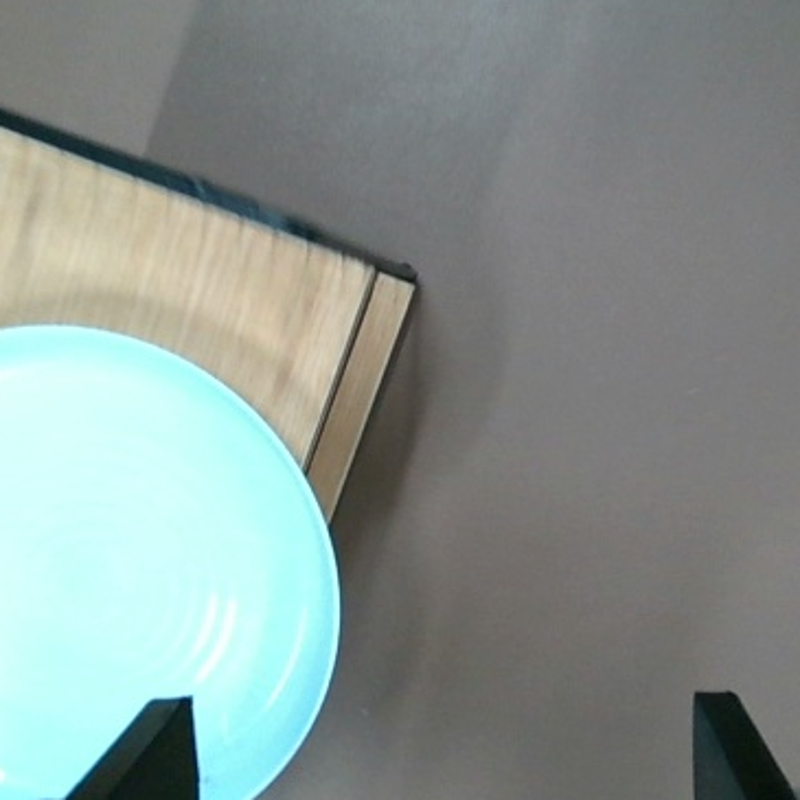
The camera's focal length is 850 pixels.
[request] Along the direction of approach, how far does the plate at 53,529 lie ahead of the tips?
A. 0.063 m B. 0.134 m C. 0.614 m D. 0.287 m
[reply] B
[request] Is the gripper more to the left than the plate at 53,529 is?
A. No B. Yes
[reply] A
